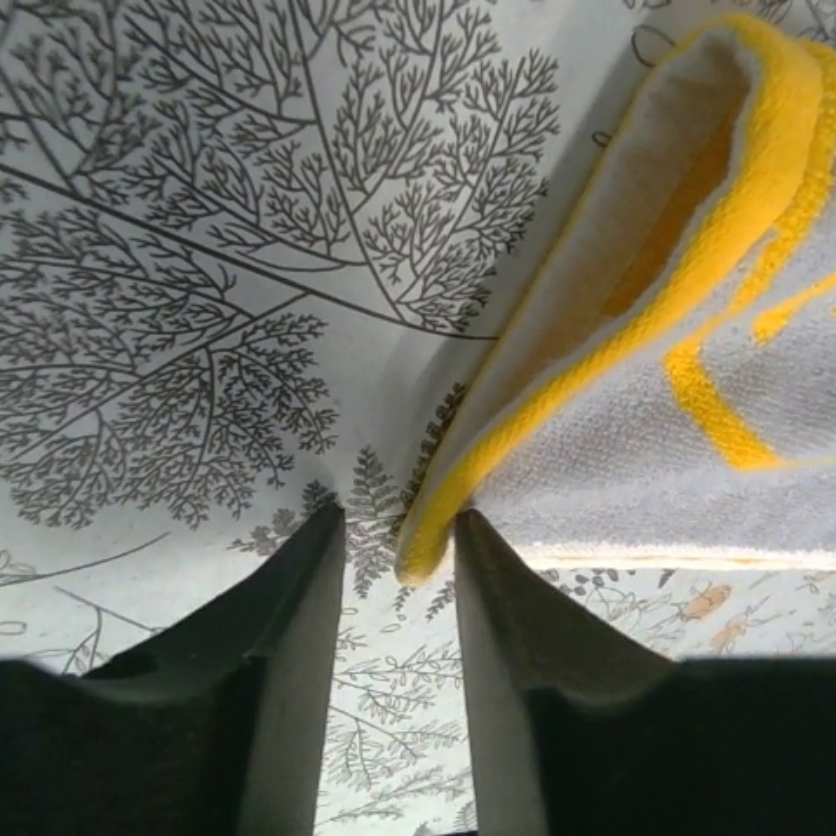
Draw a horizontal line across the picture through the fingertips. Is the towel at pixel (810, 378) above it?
Yes.
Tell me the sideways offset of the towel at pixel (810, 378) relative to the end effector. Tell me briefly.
Roughly 8.9 centimetres right.
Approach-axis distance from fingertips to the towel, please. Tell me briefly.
The towel: 3.1 centimetres.
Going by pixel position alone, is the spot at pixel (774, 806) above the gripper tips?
No.
